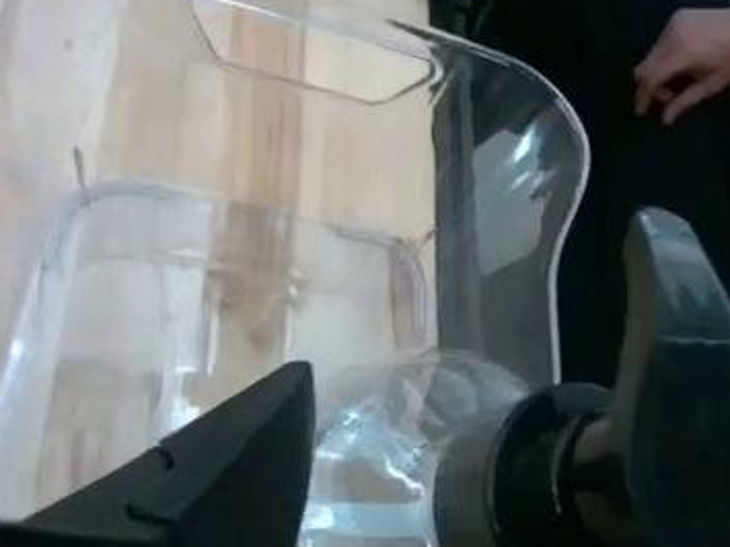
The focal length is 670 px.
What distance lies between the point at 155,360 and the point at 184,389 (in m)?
0.015

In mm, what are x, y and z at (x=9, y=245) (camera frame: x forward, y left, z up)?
(255, 128, 10)

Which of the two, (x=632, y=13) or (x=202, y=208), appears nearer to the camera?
(x=202, y=208)

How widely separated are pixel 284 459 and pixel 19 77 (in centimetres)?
25.1

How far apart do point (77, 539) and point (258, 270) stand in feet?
0.783

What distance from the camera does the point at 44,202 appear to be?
265 mm

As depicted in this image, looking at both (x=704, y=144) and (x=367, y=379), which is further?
(x=704, y=144)

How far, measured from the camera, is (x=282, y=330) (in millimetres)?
280

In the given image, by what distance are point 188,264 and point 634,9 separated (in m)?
0.668

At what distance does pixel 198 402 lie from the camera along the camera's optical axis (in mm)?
257

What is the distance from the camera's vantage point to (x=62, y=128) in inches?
10.96

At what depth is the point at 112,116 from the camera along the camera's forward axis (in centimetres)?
28.8

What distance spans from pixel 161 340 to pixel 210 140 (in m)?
0.093

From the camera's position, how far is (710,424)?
8.3 centimetres

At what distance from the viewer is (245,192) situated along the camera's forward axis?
0.298 meters

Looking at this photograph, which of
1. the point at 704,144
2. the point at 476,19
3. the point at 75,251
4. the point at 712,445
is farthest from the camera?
the point at 704,144

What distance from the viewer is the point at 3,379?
0.781ft

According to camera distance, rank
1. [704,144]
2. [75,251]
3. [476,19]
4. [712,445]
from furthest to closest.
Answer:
[704,144] → [476,19] → [75,251] → [712,445]

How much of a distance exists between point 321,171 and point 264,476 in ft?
0.805

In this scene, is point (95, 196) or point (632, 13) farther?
point (632, 13)

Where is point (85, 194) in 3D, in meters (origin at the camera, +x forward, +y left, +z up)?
(0.271, 0.108, 0.031)

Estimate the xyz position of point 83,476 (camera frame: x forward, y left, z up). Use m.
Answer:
(0.235, 0.095, -0.069)

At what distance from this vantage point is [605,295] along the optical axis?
1.962 feet
